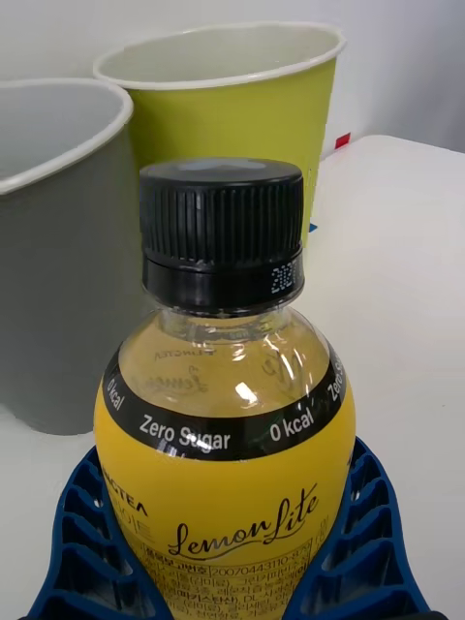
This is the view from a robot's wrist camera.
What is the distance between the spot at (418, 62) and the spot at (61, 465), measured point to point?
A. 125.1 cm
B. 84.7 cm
B

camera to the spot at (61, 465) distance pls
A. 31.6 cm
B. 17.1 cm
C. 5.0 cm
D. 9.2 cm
A

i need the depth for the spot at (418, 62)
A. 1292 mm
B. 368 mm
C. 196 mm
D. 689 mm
D

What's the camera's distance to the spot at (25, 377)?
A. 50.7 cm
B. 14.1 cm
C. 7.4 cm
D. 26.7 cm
D

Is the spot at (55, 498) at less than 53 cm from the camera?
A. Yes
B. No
A

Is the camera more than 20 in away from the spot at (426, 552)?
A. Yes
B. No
B

